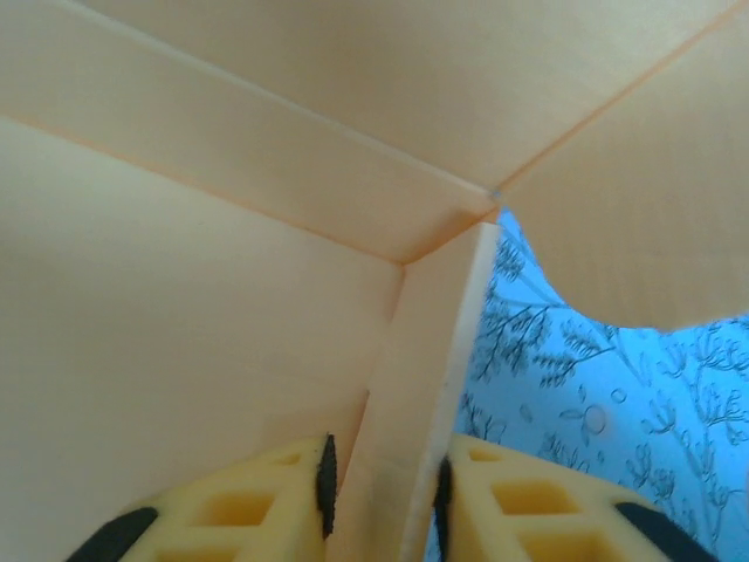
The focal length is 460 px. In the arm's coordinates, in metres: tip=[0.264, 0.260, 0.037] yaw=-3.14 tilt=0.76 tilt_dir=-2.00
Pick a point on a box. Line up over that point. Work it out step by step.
Box: at (253, 192)
Where the gripper would land: (383, 454)
Offset right in the image ≈ -0.027 m
Offset up in the image ≈ 0.059 m
Image right, in the arm's axes = (cos(yaw), sin(yaw)) = (cos(-3.14), sin(-3.14)) = (-1.000, -0.002)
Image up, in the arm's axes = (-sin(yaw), cos(yaw)) = (0.002, -1.000)
Move = offset right × image right + offset up × image up = -0.027 × (-1.000, -0.002) + 0.059 × (0.002, -1.000) = (0.027, -0.059) m
Target = tip + move = (0.264, 0.260) + (0.027, -0.059) = (0.291, 0.201) m
Length of the move = √(0.027² + (-0.059)²) = 0.065 m
Lined up before moving (within 0.02 m)? 0.065 ≥ 0.02, so no
